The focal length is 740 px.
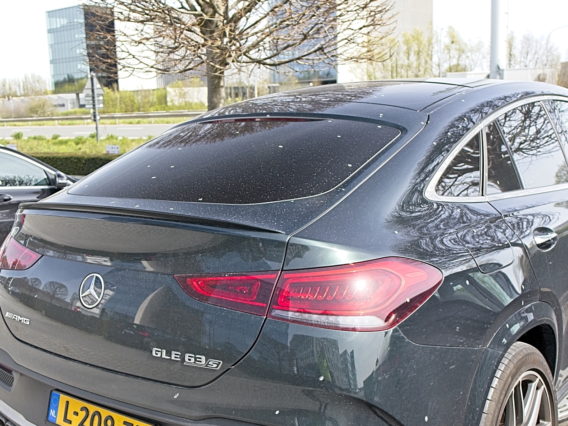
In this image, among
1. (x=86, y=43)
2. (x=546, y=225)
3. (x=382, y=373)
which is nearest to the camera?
(x=382, y=373)

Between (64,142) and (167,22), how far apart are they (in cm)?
2083

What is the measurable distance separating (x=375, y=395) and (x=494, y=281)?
0.74 m

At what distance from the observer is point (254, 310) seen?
7.43 ft

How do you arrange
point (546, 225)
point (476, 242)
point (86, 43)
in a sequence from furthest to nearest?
point (86, 43)
point (546, 225)
point (476, 242)

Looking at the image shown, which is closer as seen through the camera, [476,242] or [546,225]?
[476,242]

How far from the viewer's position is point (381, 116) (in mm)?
3027

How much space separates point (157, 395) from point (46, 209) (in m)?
1.00

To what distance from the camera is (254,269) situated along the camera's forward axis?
2.30m

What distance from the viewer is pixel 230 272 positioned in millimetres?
2319

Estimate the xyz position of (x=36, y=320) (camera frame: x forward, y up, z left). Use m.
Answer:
(2.78, -0.42, 0.96)

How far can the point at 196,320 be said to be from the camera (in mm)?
2330

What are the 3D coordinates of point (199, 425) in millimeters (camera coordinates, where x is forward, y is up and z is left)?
(2321, -678, 271)

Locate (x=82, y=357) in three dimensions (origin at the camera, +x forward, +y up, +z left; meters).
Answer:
(2.61, -0.52, 0.73)

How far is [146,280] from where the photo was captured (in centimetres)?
245

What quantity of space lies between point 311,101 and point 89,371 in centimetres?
159

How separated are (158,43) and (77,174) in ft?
10.8

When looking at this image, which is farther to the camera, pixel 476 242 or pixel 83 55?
pixel 83 55

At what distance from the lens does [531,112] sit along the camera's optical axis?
12.0 ft

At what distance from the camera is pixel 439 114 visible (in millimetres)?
3052

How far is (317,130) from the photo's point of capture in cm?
302

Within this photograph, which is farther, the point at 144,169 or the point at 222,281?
the point at 144,169

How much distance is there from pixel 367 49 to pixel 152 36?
369cm
